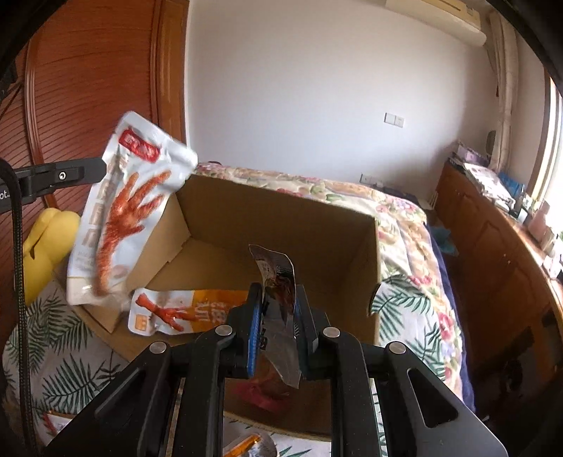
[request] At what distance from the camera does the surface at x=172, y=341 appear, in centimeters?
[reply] 21.4 cm
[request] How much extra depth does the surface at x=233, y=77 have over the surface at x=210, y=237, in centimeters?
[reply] 121.8 cm
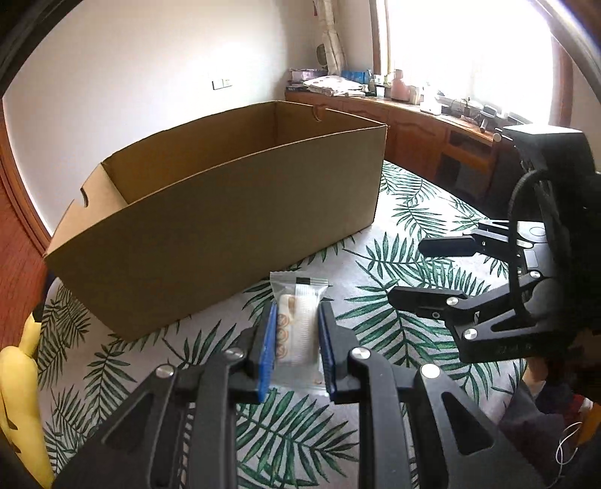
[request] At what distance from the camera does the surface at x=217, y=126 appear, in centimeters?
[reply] 30.3 cm
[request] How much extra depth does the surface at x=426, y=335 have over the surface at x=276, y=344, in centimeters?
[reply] 5.8 cm
